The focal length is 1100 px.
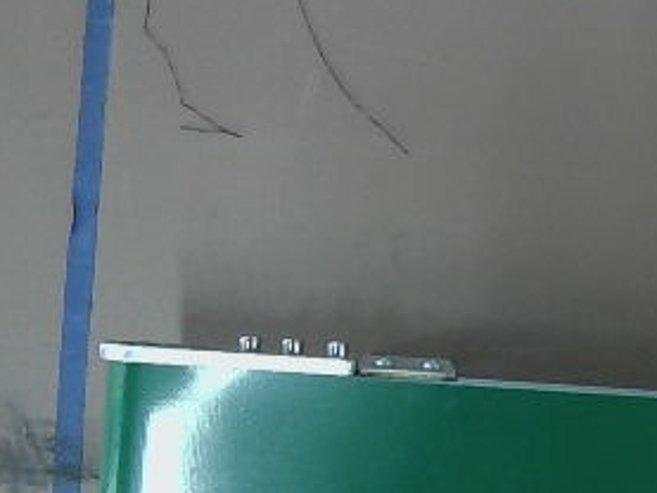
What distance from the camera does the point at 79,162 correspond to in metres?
0.440

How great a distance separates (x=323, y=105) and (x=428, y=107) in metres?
0.040

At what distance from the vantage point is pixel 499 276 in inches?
16.74

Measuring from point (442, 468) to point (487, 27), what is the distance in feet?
0.583

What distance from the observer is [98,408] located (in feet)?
1.424

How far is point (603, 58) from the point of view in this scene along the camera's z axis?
427 mm

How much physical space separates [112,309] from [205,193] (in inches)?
2.23

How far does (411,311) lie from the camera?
0.427 meters

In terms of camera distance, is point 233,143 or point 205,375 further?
point 233,143

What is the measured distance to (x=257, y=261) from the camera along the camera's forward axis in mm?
433

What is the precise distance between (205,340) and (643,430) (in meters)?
0.173

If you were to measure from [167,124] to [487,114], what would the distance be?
0.123m

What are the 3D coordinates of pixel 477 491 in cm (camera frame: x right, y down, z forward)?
(4.9, 8.1, 35.6)

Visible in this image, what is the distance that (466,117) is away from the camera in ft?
1.411

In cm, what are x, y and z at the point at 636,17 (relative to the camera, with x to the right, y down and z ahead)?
(12.1, -9.1, 42.7)

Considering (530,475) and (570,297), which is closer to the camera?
(530,475)

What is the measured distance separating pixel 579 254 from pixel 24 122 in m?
0.219

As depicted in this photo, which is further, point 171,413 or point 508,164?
point 508,164

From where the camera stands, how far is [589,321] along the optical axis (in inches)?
16.58

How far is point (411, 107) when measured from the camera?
432mm

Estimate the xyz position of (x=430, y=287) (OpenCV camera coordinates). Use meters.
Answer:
(0.040, 0.016, 0.427)
